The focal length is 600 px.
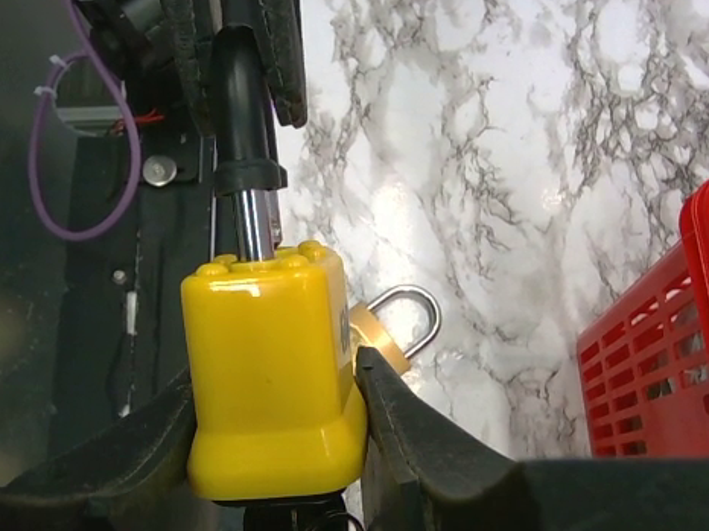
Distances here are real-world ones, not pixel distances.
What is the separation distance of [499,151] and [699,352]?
28.9 centimetres

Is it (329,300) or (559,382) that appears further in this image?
(559,382)

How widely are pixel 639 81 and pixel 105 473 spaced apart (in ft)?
2.045

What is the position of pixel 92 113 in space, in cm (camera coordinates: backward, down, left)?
(-53.9, -14.1, 24.3)

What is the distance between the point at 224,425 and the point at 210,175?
0.466 metres

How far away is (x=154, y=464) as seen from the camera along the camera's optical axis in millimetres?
77

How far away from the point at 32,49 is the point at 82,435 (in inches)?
14.69

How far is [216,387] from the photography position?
3.43 inches

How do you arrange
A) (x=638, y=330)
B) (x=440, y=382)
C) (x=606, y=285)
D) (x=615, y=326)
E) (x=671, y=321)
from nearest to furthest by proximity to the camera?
(x=671, y=321) → (x=638, y=330) → (x=615, y=326) → (x=440, y=382) → (x=606, y=285)

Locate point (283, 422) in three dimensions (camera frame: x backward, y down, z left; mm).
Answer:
(-87, 23, 11)

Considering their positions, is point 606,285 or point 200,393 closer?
point 200,393

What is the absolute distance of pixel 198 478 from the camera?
89 millimetres

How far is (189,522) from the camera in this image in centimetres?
9.4

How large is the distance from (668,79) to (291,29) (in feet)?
1.947

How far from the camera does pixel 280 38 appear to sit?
92 millimetres

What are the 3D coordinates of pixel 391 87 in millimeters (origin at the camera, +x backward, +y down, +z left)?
(-566, -166, -34)

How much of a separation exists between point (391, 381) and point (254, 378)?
3.6 cm

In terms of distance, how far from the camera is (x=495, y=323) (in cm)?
50.1

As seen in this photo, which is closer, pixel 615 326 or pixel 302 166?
pixel 615 326

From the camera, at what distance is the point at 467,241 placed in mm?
523

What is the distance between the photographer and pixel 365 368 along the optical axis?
0.403 ft

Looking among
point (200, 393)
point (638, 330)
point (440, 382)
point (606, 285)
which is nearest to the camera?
point (200, 393)

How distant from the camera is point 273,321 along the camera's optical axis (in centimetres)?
8.7
